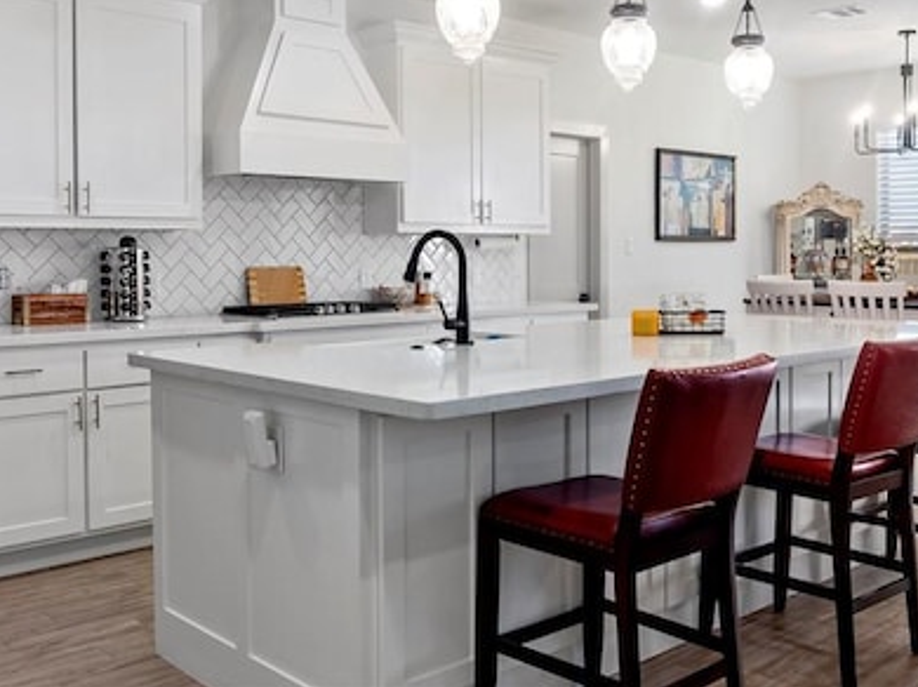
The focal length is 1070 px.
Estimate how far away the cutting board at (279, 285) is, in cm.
532.4
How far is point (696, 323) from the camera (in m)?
3.730
